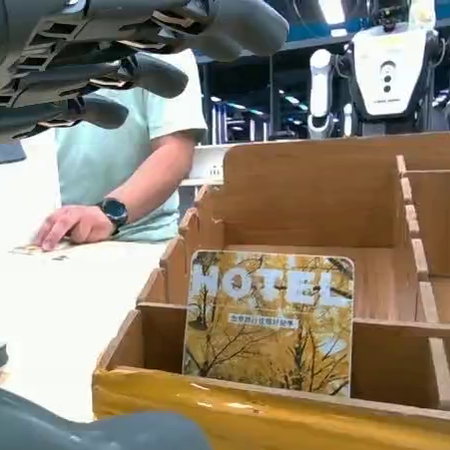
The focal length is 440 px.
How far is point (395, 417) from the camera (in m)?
0.11
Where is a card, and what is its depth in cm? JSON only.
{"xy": [268, 328], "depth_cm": 14.5}
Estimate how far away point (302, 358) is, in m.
0.14
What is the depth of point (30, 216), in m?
0.70
